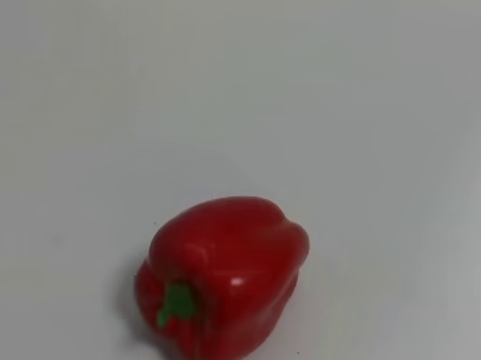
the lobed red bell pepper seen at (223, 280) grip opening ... 88 millimeters
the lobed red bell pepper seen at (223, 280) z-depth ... 372 millimeters
